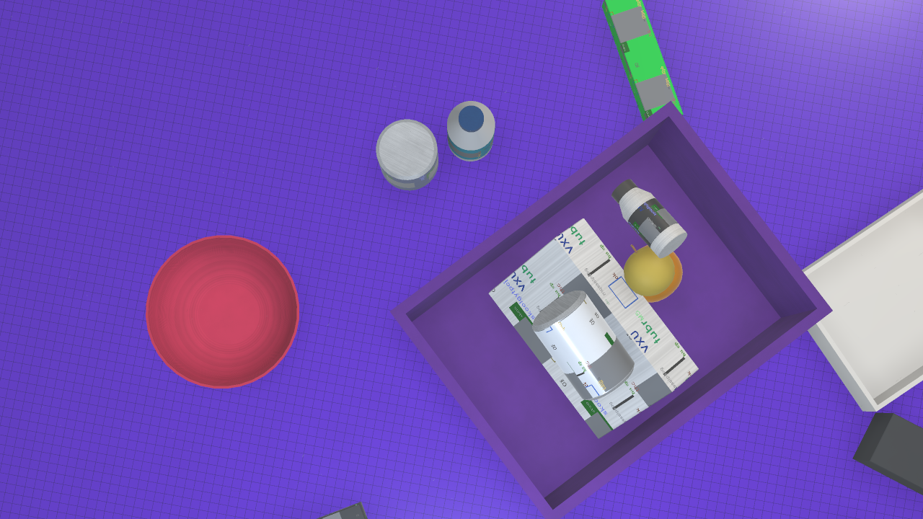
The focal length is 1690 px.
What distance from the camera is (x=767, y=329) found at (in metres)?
2.094

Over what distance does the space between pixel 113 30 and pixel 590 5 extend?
60.9cm

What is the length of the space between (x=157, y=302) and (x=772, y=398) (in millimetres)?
775

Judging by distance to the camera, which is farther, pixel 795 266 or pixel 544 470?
pixel 544 470

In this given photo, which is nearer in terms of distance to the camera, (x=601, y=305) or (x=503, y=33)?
(x=601, y=305)

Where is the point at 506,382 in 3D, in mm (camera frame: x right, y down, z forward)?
(56, 154, 2113)

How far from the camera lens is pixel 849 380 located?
207.5 cm

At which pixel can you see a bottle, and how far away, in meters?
(470, 130), 1.984 meters

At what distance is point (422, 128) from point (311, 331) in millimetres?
299

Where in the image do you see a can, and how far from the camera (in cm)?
[407,154], 202.9 cm

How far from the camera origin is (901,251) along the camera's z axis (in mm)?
2127

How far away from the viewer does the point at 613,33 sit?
7.017ft

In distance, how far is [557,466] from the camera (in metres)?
2.104

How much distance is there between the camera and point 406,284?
212.6 centimetres

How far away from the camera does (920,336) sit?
2118 millimetres

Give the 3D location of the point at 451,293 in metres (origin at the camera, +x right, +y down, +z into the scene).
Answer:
(-0.013, 0.042, 2.122)

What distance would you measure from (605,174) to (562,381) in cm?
26.3

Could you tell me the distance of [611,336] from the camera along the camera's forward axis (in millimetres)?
1932
